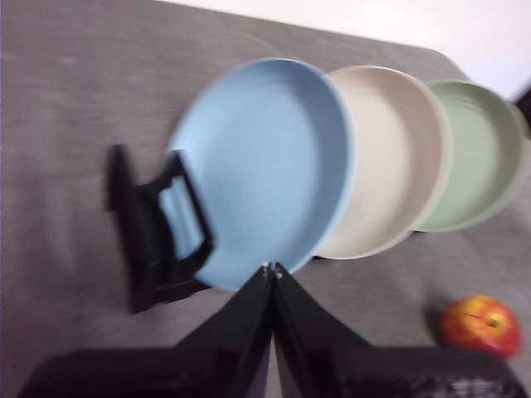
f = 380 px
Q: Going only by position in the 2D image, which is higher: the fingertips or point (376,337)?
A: the fingertips
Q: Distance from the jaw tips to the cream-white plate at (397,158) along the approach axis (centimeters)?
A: 24.9 cm
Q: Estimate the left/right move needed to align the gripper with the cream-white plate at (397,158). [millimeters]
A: 124 mm right
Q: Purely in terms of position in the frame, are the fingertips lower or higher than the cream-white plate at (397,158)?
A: lower
